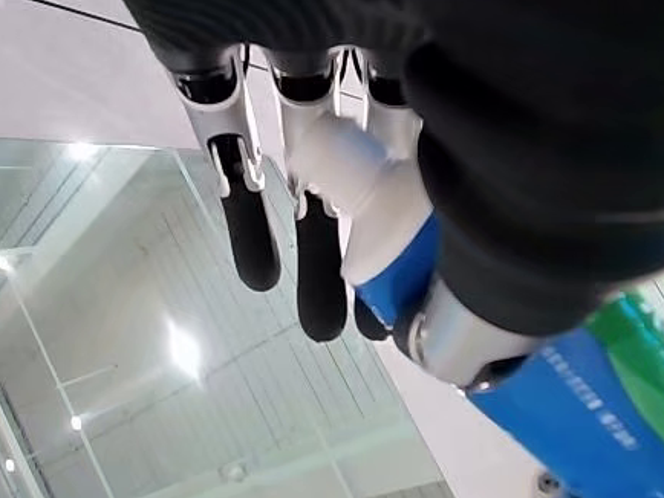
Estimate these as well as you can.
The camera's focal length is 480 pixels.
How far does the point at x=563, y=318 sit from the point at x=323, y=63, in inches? 3.1 in
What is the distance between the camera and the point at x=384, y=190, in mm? 100 mm
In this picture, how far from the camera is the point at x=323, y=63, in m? 0.115 m
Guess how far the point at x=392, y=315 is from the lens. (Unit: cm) 10.1 cm
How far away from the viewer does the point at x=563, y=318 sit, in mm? 70 mm
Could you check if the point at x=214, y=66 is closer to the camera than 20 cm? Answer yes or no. yes
